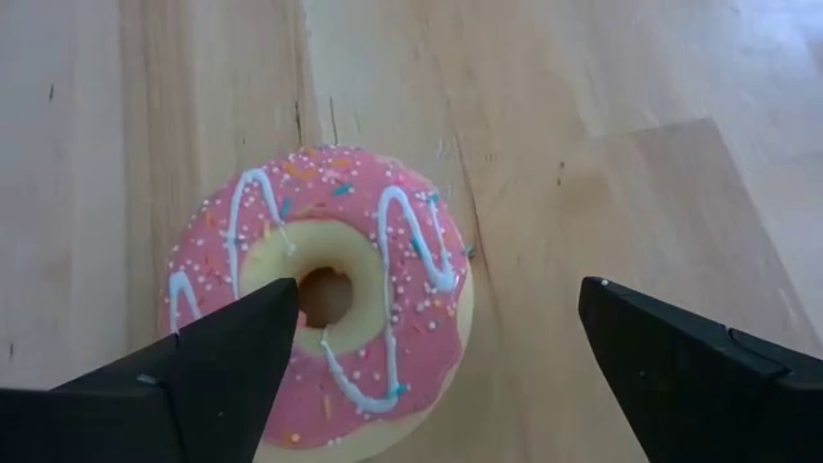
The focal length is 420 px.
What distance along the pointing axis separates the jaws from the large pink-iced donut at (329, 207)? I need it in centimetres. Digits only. 0.7
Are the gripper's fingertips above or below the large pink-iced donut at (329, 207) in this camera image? below
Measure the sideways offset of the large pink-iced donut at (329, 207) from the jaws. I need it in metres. left by 0.031
